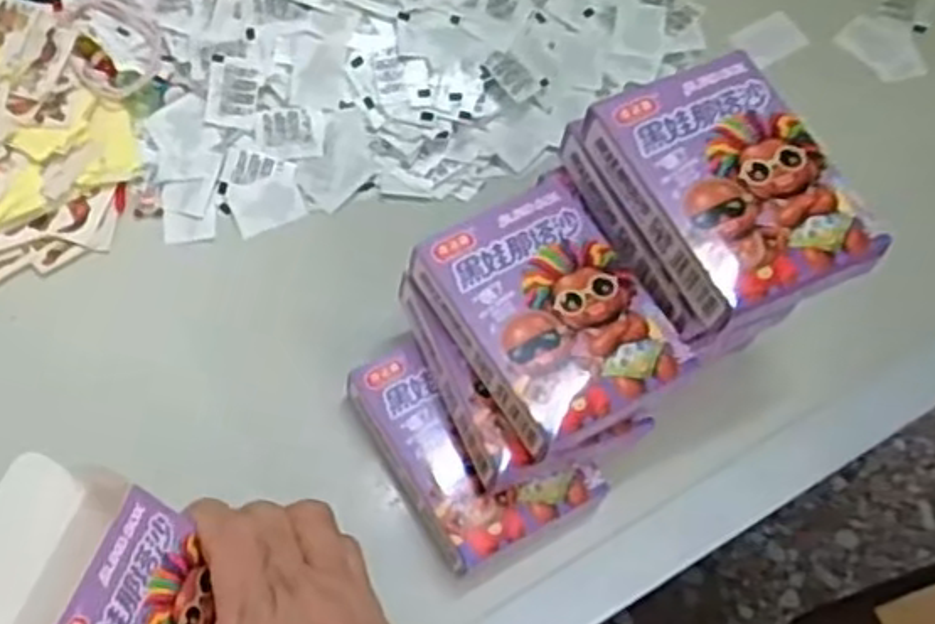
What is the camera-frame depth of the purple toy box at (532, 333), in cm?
36.6
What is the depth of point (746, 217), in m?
0.346
